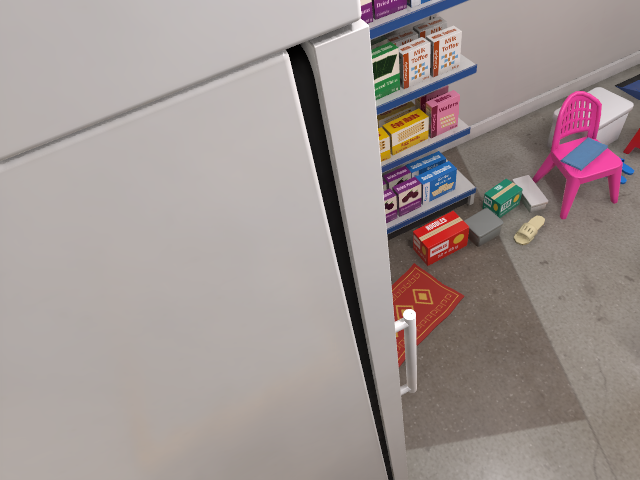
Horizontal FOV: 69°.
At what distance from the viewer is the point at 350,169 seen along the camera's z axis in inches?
17.24

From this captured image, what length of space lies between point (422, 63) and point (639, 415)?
5.262ft

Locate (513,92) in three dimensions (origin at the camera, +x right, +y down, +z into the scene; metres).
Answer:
(1.144, -0.872, 2.751)

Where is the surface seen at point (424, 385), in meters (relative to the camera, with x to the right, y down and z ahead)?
(0.443, 0.616, 1.970)

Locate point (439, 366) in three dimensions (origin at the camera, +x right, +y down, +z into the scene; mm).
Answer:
(516, 547, 2010)

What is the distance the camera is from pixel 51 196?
1.090 feet

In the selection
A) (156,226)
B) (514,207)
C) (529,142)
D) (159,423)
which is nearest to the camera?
(156,226)

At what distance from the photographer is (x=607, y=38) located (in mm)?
2770

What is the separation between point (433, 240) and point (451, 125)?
0.556 m

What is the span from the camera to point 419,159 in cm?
240.9

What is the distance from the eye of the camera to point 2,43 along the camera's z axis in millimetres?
259

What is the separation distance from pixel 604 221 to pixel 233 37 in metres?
2.507

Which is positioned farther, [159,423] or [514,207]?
[514,207]

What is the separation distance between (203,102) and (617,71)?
3482mm

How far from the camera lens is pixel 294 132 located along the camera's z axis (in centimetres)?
38.2

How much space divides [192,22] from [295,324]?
382 millimetres

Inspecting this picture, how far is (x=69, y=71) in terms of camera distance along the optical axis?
0.282 m

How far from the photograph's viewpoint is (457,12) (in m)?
2.209

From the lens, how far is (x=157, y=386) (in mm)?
550

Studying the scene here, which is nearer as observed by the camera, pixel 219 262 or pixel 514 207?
pixel 219 262

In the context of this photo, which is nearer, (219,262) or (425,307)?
(219,262)

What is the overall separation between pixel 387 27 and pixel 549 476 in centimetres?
172.8

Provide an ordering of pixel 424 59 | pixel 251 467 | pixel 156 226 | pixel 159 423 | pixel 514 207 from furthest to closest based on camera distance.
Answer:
pixel 514 207 > pixel 424 59 > pixel 251 467 > pixel 159 423 > pixel 156 226
